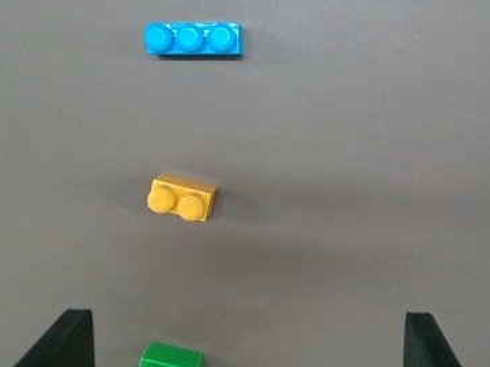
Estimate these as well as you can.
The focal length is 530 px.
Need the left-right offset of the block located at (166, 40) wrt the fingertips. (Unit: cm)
left: 10.7

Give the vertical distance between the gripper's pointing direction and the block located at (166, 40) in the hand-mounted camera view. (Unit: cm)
up: 11.4

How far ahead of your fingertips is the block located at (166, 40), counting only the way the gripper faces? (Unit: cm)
36.8

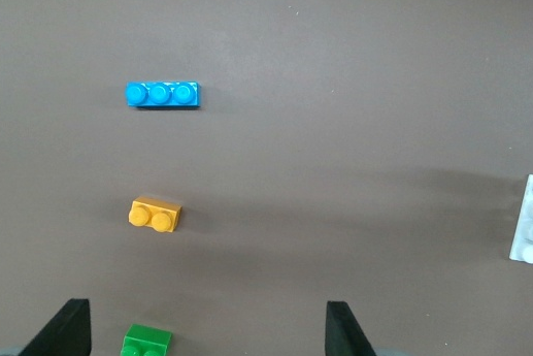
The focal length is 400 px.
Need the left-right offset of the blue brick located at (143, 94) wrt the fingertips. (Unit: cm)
left: 11.0

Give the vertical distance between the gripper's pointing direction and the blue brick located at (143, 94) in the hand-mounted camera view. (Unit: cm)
up: 11.4

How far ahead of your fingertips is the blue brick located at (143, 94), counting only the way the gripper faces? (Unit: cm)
37.0

